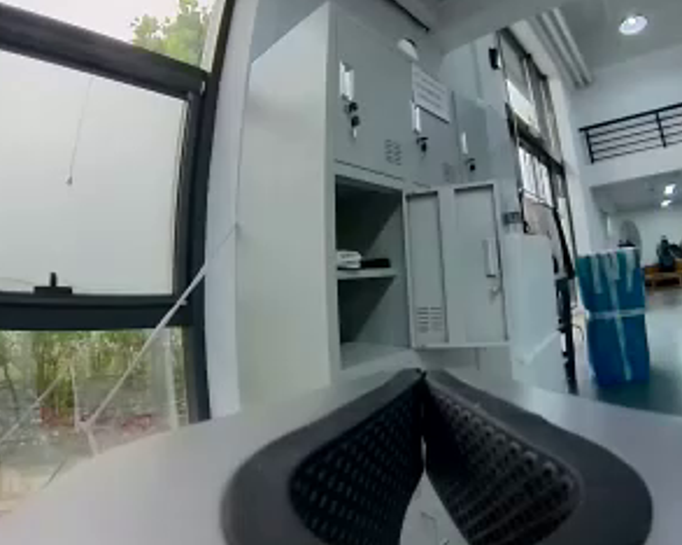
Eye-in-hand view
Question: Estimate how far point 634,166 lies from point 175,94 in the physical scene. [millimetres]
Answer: 6341

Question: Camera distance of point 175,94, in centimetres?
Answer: 117.7

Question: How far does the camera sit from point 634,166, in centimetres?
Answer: 432.5

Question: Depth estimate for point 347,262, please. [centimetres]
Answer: 82.5

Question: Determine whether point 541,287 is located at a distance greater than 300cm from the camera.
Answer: nope

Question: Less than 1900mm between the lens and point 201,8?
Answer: yep

